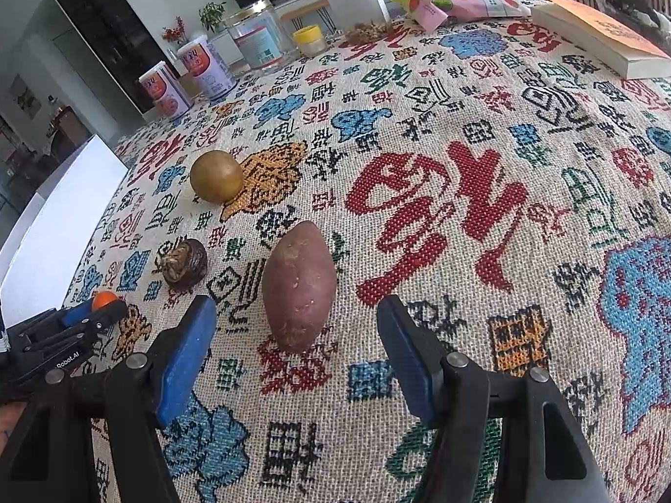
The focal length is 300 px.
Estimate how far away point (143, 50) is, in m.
2.632
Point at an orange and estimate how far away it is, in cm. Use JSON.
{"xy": [105, 299], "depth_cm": 24.2}
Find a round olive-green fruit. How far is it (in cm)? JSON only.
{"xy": [217, 177], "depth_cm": 25.3}
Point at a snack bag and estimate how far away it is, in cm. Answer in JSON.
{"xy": [462, 3], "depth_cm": 29.3}
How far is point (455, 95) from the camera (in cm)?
23.0
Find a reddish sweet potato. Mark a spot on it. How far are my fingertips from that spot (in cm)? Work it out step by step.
Where the fingertips would meet: at (296, 305), depth ≈ 12.9 cm
Reddish sweet potato: at (298, 285), depth ≈ 14.4 cm
Forward = object depth - fingertip depth = 14.4 - 12.9 = 1.5 cm
Right of the fingertips ≈ 0.1 cm
Down from the fingertips ≈ -0.6 cm
Distance = √(forward² + right² + down²) = √(1.5² + 0.1² + (-0.6)²) = 1.6 cm
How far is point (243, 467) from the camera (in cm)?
12.0
